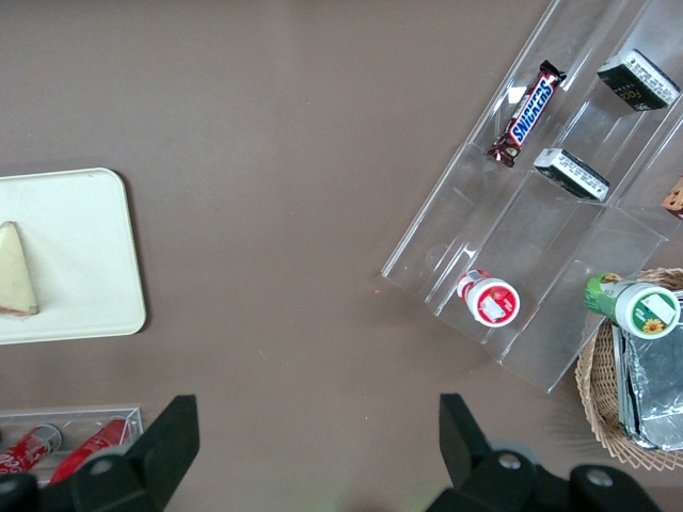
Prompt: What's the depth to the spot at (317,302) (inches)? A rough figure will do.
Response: About 25 in from the camera.

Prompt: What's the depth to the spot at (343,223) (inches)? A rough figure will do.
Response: About 24 in from the camera.

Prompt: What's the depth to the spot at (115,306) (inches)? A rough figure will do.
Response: About 25 in from the camera.

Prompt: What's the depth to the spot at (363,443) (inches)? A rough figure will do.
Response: About 26 in from the camera.

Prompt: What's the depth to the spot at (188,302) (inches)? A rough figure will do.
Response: About 25 in from the camera.

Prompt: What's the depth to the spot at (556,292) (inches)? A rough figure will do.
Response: About 22 in from the camera.

